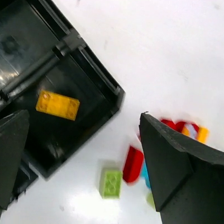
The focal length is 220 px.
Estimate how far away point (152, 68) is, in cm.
42.2
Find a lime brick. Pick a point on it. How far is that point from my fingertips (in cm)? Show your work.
Where the fingertips would meet: at (82, 116), depth ≈ 14.9 cm
Lime brick: at (111, 183), depth ≈ 38.0 cm
Ahead = object depth − fingertip depth = 38.0 − 14.9 = 23.1 cm
Right of the fingertips ≈ 4.1 cm
Down from the fingertips ≈ 14.2 cm
Total distance = √(ahead² + right² + down²) = √(23.1² + 4.1² + 14.2²) = 27.4 cm
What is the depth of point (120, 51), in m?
0.40
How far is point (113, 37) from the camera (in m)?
0.40
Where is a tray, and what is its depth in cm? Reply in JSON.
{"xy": [85, 116], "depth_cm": 38.0}
